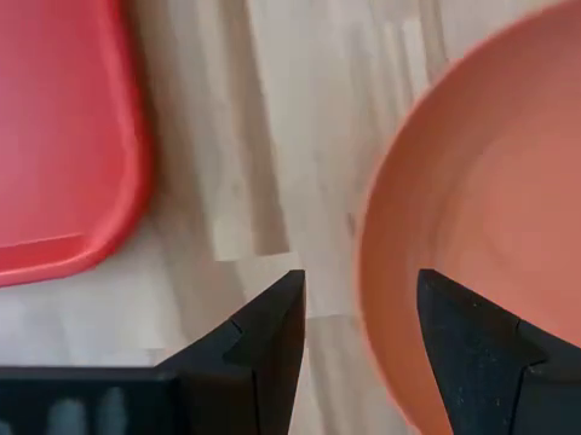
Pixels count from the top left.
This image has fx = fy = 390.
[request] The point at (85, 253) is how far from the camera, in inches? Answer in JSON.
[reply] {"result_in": 8.8}
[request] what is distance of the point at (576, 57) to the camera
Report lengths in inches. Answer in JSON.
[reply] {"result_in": 6.9}
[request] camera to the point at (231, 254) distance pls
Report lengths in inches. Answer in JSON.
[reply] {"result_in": 9.2}
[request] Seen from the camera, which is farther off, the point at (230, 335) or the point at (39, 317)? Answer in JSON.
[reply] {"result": "point at (39, 317)"}
